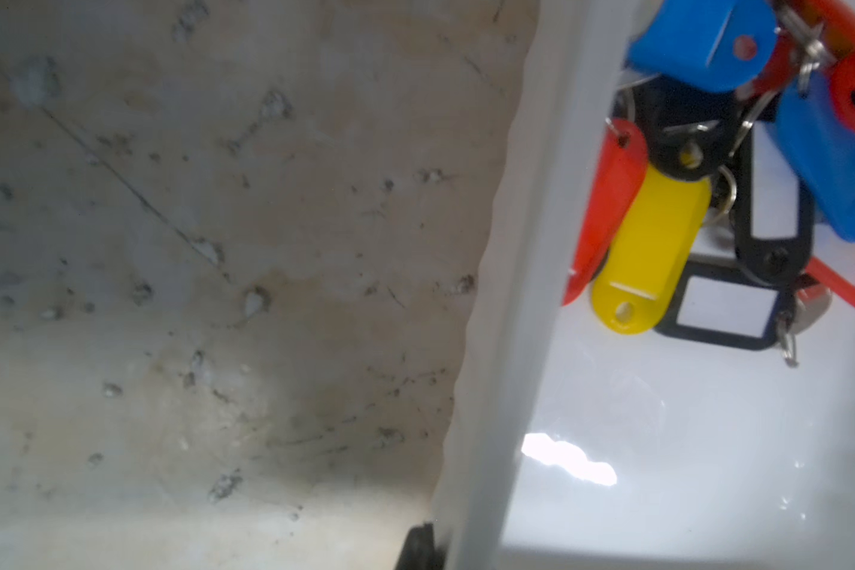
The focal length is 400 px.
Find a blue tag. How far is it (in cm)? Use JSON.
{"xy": [706, 42], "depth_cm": 8.9}
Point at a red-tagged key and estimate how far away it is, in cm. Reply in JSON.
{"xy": [622, 162], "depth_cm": 9.6}
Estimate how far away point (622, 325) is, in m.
0.11
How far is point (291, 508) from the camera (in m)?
0.12
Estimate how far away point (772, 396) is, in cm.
13.5
